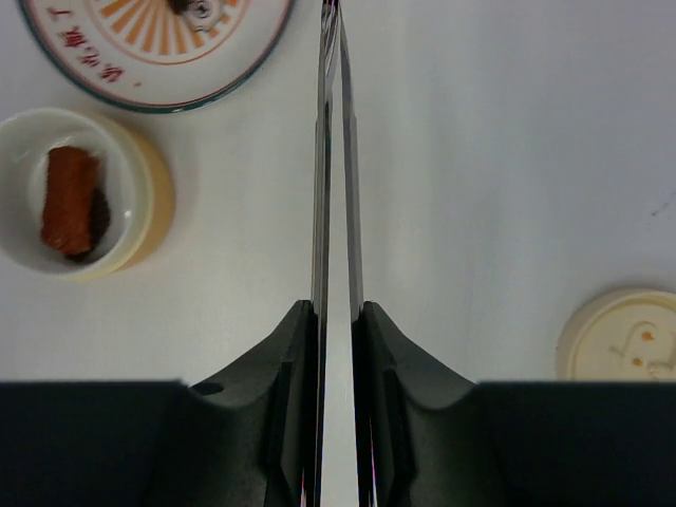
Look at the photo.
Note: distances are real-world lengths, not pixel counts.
Estimate the distance that separates the spot at pixel (x=247, y=99) and the spot at pixel (x=443, y=23). Reply in plain English.
Answer: Somewhere around 15 centimetres.
Range to the spot at pixel (x=365, y=120)? Reply in plain English.
Answer: It's about 30 centimetres away.
How far back from the lens is the spot at pixel (x=618, y=338)? Reply in plain English.
Answer: The spot at pixel (x=618, y=338) sits about 31 centimetres away.
What is the distance between the camera and the spot at pixel (x=247, y=99)? Reply in plain English.
Answer: The spot at pixel (x=247, y=99) sits about 31 centimetres away.
What's the distance to the spot at pixel (x=524, y=338) from the camera position? Reply in plain English.
Answer: Roughly 32 centimetres.
For this image, determine the depth of the spot at pixel (x=420, y=79). Reply in plain English.
Answer: About 30 centimetres.
